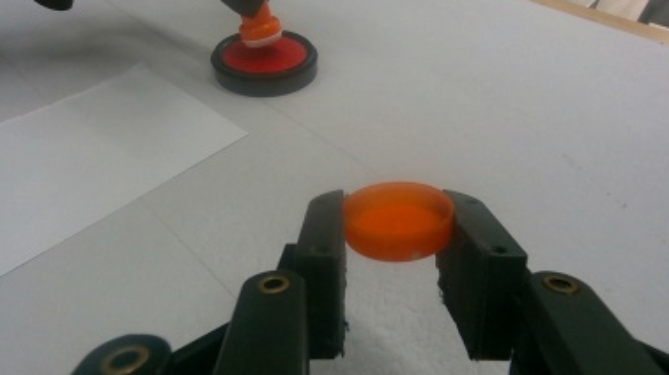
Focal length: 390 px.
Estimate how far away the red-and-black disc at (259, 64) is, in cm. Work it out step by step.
Real span ≈ 6.4 cm
Opposite edges: (213, 66), (316, 63)
Span in pixels = √((316 − 213)² + (66 − 63)²) = 103 px
Depth = focal length × real span / span in pixels = 390 × 6.4 / 103 = 24.2 cm
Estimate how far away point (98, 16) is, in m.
0.305
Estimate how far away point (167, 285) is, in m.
0.150
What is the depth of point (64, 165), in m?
0.191
